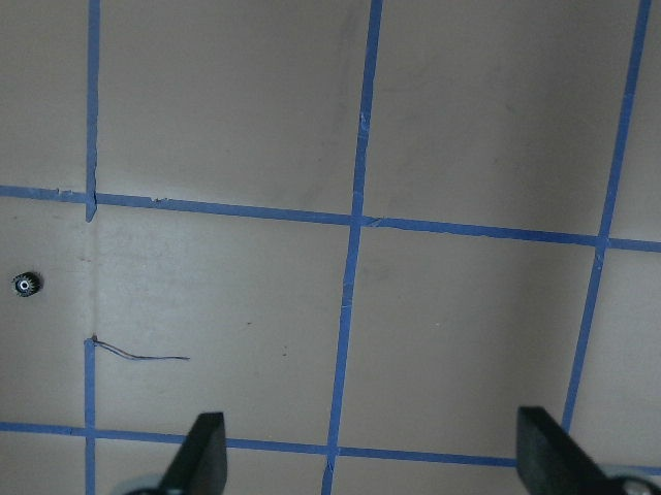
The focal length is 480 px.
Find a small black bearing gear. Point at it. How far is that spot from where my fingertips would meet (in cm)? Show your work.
Where the fingertips would meet: at (368, 421), depth ≈ 16.0 cm
Small black bearing gear: at (26, 283), depth ≈ 44.6 cm
Forward = object depth - fingertip depth = 44.6 - 16.0 = 28.6 cm
Right of the fingertips ≈ -29.7 cm
Down from the fingertips ≈ -2.6 cm
Total distance = √(forward² + right² + down²) = √(28.6² + (-29.7)² + (-2.6)²) = 41.3 cm
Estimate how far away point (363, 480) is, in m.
0.50
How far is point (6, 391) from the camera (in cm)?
47.5
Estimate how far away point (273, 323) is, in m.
0.47
